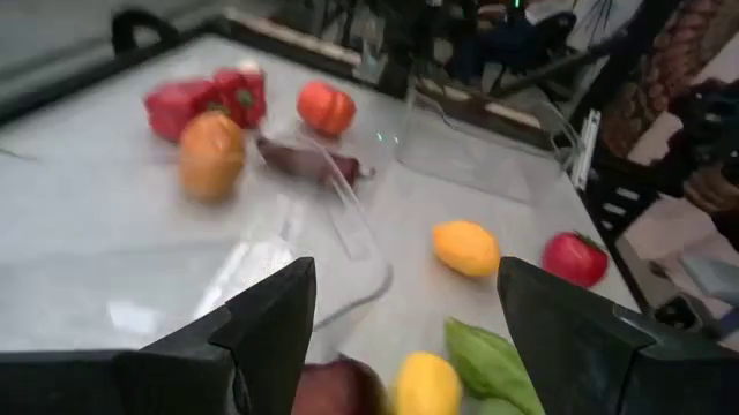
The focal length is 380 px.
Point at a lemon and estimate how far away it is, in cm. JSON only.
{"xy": [465, 246], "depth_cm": 39.3}
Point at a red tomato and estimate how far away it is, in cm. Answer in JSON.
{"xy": [575, 259], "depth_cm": 41.4}
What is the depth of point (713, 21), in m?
2.43
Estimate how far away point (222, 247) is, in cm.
34.6
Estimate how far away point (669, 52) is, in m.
2.68
